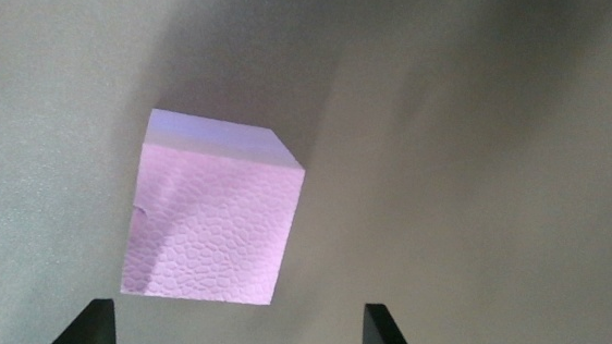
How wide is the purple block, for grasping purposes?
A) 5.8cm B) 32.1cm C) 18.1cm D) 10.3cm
A
